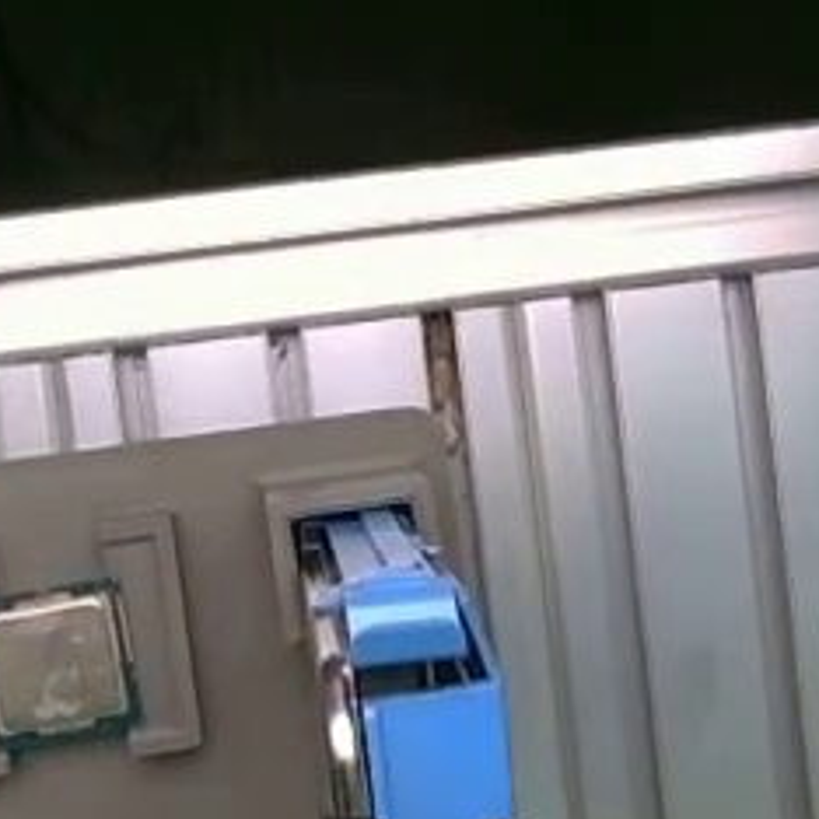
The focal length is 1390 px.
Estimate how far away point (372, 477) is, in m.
0.343
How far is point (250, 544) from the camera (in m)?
0.349
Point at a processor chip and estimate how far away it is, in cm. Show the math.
Position in the image: (57, 666)
Opposite edges: (44, 591), (68, 736)
Span in pixels = √((68 - 44)² + (736 - 591)²) = 147 px
Real span ≈ 3.6 cm
Depth = focal length × real span / span in pixels = 1390 × 3.6 / 147 = 34.0 cm
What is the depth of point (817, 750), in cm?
36.5
